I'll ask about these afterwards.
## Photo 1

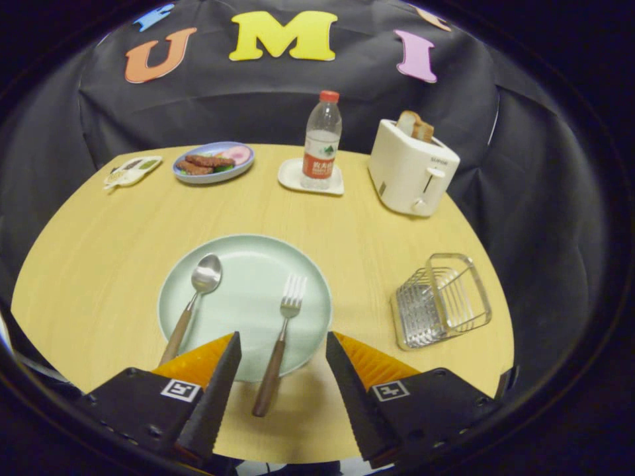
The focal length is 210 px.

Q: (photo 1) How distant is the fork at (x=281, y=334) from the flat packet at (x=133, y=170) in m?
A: 0.603 metres
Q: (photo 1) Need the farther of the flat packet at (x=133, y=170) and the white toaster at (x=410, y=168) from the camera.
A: The flat packet
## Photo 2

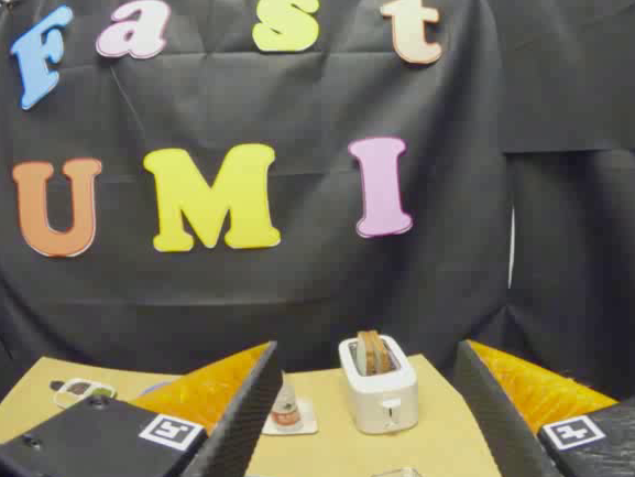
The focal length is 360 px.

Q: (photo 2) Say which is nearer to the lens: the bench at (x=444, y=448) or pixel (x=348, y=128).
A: The bench at (x=444, y=448)
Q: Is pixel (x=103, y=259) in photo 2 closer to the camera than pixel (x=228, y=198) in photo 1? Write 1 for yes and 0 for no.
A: 0
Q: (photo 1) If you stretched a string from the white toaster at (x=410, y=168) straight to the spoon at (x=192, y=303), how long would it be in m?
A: 0.395 metres
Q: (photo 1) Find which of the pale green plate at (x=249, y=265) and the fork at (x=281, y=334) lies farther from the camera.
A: The pale green plate
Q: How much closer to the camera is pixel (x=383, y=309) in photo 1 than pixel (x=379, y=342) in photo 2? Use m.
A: 0.390 metres
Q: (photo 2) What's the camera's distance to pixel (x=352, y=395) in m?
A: 0.581 metres
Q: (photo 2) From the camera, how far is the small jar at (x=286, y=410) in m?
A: 0.595 metres
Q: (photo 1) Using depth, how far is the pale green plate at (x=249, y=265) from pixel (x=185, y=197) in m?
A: 0.242 metres
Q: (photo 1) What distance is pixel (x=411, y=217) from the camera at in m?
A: 0.407 metres
